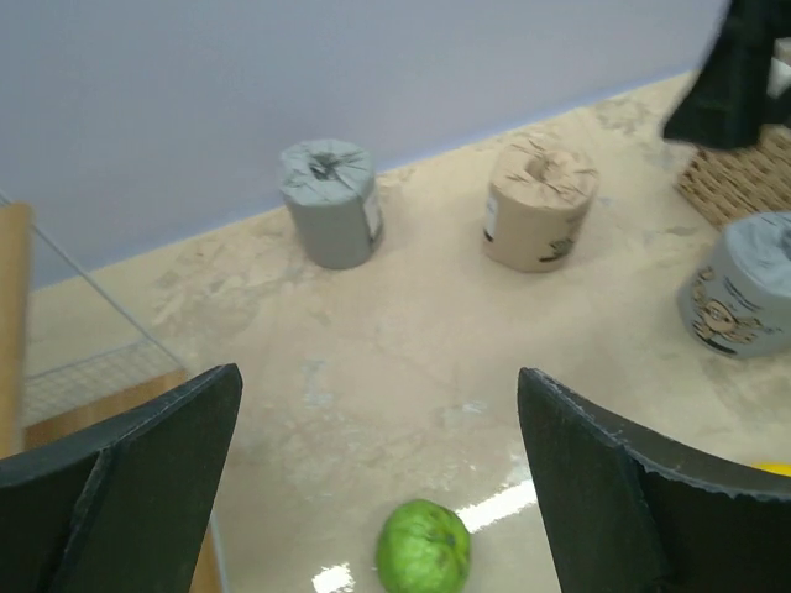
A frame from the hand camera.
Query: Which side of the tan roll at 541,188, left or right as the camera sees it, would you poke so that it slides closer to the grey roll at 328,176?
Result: right
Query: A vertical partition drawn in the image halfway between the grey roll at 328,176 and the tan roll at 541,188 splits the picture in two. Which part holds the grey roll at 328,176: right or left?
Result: left
